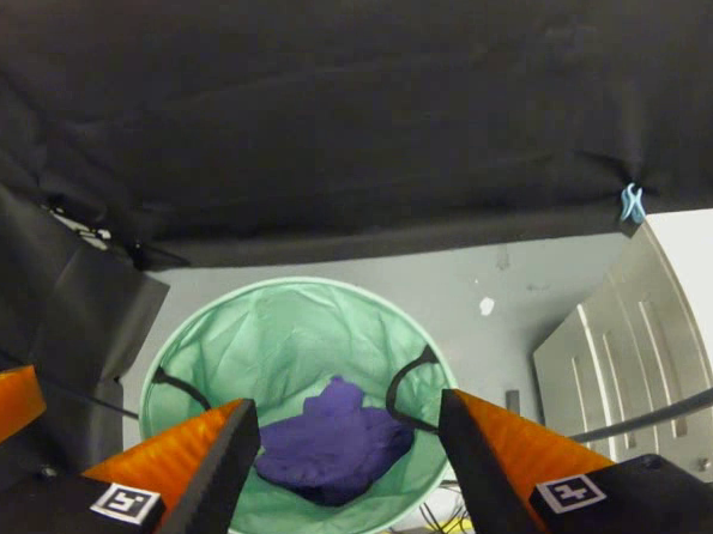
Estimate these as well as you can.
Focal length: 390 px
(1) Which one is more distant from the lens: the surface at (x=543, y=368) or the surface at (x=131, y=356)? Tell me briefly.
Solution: I'd go with the surface at (x=131, y=356).
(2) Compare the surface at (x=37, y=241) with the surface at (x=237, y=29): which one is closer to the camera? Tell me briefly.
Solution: Going with the surface at (x=237, y=29).
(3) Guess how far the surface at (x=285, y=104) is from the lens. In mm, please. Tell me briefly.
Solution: 654 mm or so.
